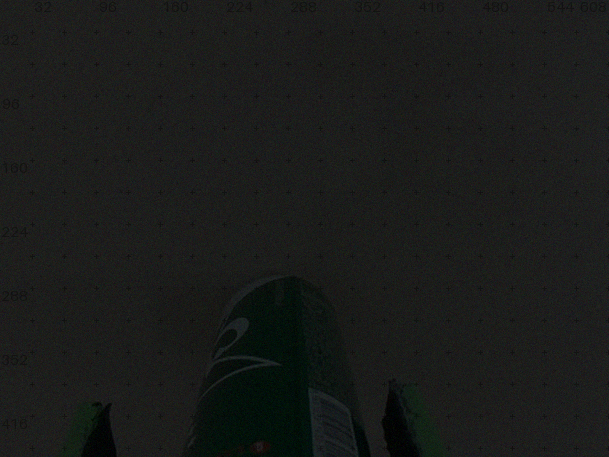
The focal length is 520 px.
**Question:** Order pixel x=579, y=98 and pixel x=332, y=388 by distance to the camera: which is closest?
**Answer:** pixel x=332, y=388

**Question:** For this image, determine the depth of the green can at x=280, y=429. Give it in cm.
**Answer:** 10.3

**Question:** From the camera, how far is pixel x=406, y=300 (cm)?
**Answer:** 20.6

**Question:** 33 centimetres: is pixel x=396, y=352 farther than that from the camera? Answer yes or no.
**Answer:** No

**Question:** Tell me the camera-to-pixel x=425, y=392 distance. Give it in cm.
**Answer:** 21.2

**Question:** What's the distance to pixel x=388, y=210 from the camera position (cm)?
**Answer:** 20.0

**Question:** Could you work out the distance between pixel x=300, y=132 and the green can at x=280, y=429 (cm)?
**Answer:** 12.5

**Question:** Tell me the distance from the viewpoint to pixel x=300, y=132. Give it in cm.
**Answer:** 19.9

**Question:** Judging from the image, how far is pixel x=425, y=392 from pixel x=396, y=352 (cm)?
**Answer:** 2.3

